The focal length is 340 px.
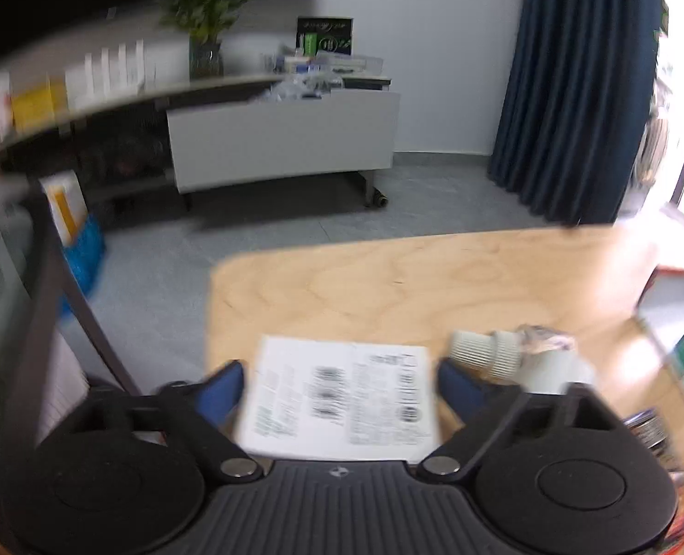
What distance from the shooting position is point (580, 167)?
1.039 m

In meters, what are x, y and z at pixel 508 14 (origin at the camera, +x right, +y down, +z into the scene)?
(0.754, -1.201, 1.080)

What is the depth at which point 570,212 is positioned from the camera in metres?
1.118

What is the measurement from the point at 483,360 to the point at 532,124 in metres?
1.437

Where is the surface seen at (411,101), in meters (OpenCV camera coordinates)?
(0.300, -0.761, 1.325)

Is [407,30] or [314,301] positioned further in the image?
[407,30]

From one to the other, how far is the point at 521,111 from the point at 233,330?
1532 millimetres

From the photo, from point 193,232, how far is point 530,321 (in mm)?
985

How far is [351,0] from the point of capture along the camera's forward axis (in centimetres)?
98.1

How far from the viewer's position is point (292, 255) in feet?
0.824

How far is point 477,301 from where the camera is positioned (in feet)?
0.736

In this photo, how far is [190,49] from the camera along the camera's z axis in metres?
0.794

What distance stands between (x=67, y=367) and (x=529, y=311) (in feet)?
1.354

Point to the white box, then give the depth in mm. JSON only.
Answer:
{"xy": [343, 398], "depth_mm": 119}

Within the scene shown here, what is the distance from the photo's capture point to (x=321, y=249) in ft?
0.849

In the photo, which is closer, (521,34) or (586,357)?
(586,357)

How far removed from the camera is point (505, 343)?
15.8 centimetres

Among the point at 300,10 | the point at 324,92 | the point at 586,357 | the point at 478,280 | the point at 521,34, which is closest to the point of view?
the point at 586,357

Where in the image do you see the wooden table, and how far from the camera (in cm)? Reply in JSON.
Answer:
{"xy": [411, 285], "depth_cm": 23.3}
